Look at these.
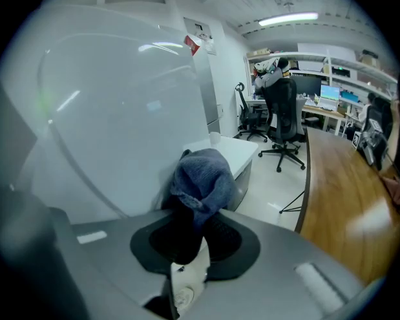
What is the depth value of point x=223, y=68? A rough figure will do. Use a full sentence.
Point x=223, y=68 has a depth from the camera of 121 cm.
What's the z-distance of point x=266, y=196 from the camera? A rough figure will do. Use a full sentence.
The z-distance from the camera to point x=266, y=196 is 87 cm.
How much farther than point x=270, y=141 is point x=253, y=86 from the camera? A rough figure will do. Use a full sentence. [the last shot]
The extra depth of point x=253, y=86 over point x=270, y=141 is 31 cm.
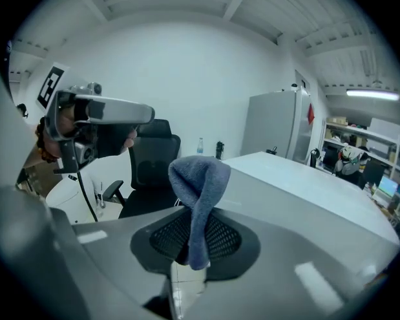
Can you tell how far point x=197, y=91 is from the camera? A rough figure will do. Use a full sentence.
The estimated depth of point x=197, y=91 from the camera is 88 cm.
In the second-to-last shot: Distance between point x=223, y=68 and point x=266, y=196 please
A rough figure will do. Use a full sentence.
The Euclidean distance from point x=223, y=68 to point x=266, y=196 measures 192 cm.
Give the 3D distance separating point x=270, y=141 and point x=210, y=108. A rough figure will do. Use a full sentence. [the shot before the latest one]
A straight line from point x=270, y=141 to point x=210, y=108 would be 152 cm long.
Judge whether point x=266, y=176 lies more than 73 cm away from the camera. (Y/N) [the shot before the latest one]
Y.
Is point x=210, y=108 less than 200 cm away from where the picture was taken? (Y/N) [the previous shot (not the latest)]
Y.
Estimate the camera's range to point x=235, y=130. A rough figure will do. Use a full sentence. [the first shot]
The distance between the lens and point x=235, y=130 is 190 cm.
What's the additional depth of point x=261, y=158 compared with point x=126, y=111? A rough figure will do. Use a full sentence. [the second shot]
The camera's distance to point x=261, y=158 is greater than its distance to point x=126, y=111 by 21 cm.
